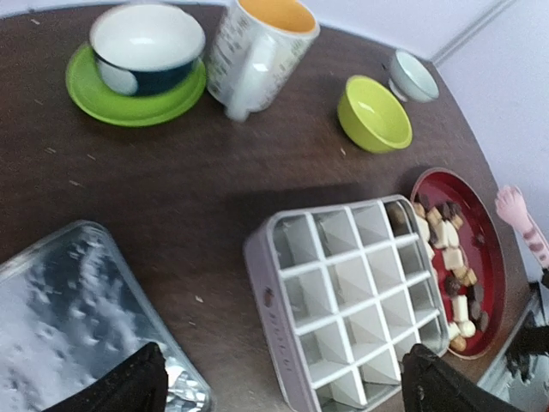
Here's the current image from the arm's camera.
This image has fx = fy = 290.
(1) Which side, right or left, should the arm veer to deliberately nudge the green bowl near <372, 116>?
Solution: right
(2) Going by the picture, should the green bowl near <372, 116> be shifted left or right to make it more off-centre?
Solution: right
